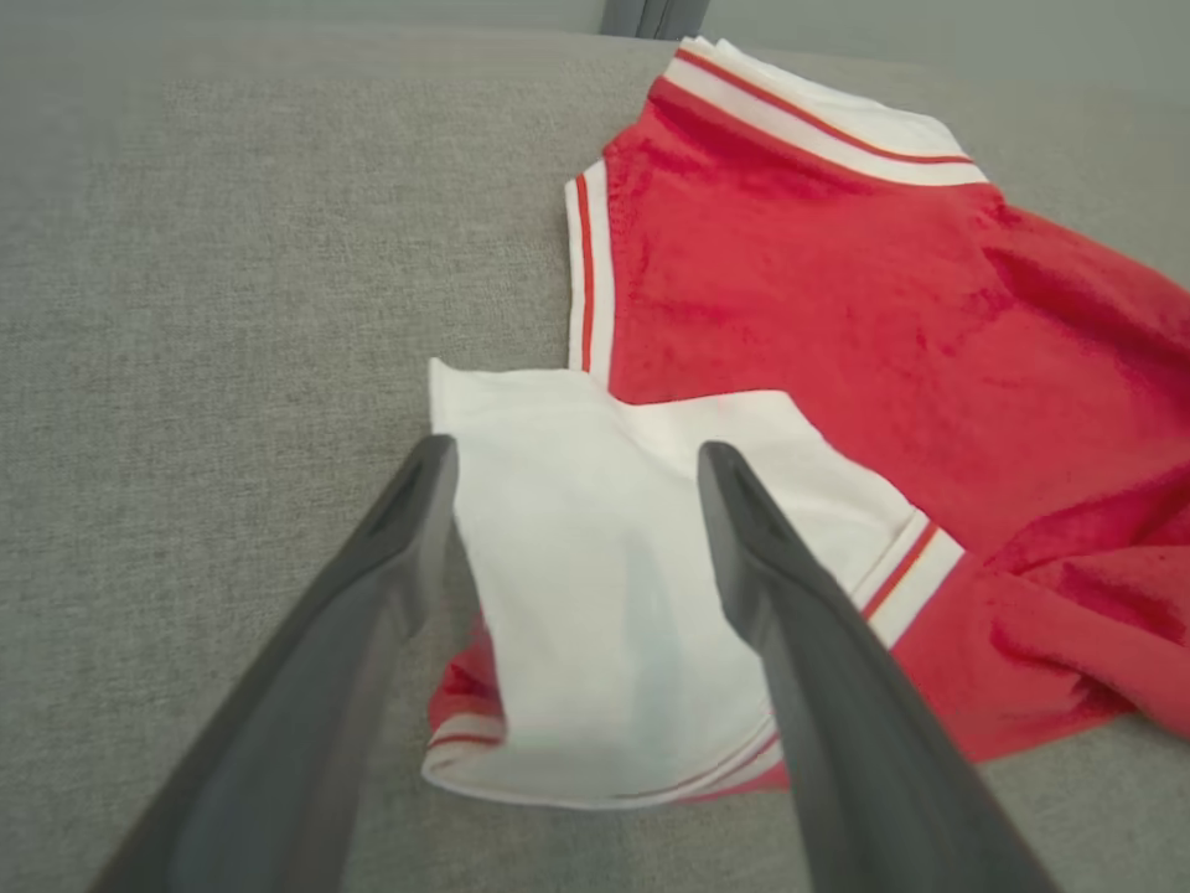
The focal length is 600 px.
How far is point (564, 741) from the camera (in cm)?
10.9
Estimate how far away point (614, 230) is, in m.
0.209
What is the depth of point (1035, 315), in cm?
24.6
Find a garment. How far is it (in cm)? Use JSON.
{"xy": [627, 721], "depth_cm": 11.3}
